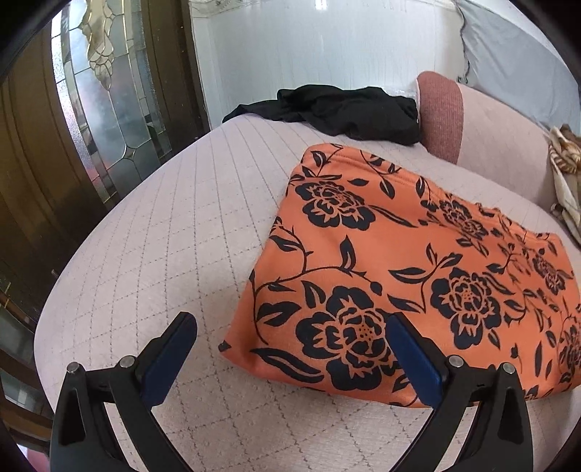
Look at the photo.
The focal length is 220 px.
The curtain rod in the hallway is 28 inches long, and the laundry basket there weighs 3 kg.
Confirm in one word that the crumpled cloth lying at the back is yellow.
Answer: Black
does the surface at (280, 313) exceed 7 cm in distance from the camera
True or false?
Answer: true
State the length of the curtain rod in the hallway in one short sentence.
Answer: The curtain rod is 28 inches long.
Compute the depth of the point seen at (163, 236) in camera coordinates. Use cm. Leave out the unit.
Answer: 23.0
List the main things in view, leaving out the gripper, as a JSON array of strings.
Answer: ["orange floral cushion", "black cloth", "pale quilted cover", "pink cushion", "grey cushion", "leaded glass panel"]
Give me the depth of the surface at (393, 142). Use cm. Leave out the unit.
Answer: 39.4
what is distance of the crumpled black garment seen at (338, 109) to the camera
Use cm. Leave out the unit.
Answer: 37.4
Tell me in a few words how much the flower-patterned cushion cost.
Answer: Can't tell from the photo
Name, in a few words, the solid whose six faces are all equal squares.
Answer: A cube
